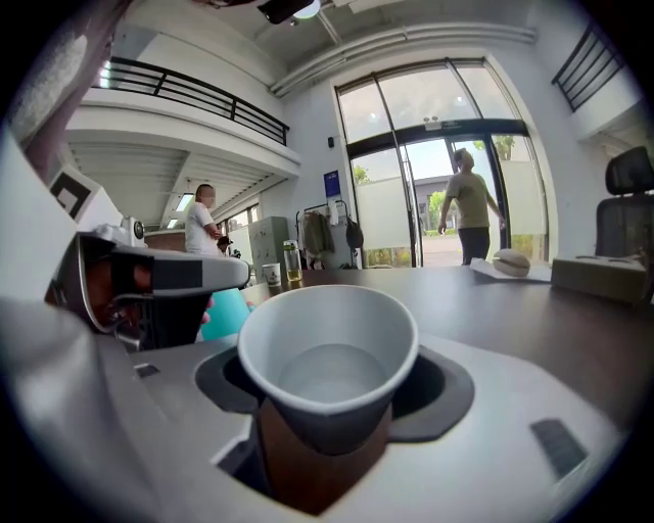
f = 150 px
Find the depth of the spot at pixel (329, 113). Give it in cm.
236
Ranking the spot at pixel (227, 135) and the spot at pixel (356, 278) by distance from the camera, which comes out farther?
spot at pixel (227, 135)
How much more remote from the camera is the spot at pixel (259, 264) than the spot at pixel (356, 221)? Give it in cm.
66
Find the distance between the spot at pixel (217, 218) and the camera. Give it in cm.
496
Need depth of the spot at pixel (378, 245) from the camera. Give it in cm.
266
Tell me the distance between the spot at pixel (227, 135) and the spot at pixel (259, 264). Give it in cm.
256
